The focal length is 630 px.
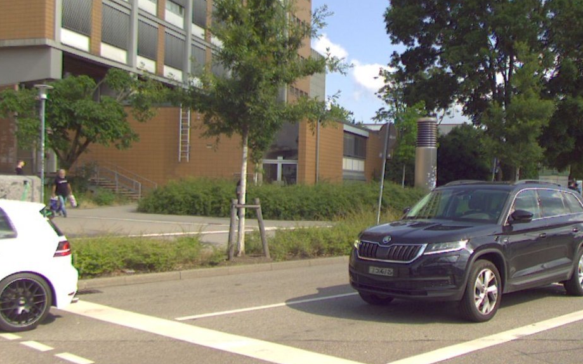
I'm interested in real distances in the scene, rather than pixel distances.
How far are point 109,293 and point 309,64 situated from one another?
20.3ft

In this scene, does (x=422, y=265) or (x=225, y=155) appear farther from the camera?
(x=225, y=155)

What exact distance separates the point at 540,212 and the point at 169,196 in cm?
1930

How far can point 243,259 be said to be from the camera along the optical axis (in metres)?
12.4

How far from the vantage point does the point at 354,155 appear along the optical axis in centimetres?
4114

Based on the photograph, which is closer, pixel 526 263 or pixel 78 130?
pixel 526 263

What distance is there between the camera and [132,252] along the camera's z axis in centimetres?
1079

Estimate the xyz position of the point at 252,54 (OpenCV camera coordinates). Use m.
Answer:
(-0.72, -2.27, 11.75)

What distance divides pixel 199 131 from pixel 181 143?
20569mm

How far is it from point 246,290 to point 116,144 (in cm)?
2174

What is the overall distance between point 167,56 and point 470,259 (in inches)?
1507

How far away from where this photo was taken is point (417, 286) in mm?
7044

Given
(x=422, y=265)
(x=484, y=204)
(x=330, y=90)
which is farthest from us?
(x=330, y=90)

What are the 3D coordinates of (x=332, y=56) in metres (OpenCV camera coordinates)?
(0.85, -2.50, 13.05)

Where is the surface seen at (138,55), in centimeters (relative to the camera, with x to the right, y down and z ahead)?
(-947, -756, 3970)

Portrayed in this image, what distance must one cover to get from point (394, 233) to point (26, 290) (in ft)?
13.4

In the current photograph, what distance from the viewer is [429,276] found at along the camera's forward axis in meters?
6.95

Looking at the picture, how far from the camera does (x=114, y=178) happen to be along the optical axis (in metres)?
34.4

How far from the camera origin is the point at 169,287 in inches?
388

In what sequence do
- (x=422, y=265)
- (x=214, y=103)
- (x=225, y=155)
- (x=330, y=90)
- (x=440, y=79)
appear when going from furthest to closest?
1. (x=440, y=79)
2. (x=225, y=155)
3. (x=330, y=90)
4. (x=214, y=103)
5. (x=422, y=265)

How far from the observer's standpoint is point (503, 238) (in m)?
7.78

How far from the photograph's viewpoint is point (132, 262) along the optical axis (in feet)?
35.3

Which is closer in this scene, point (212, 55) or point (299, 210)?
point (212, 55)
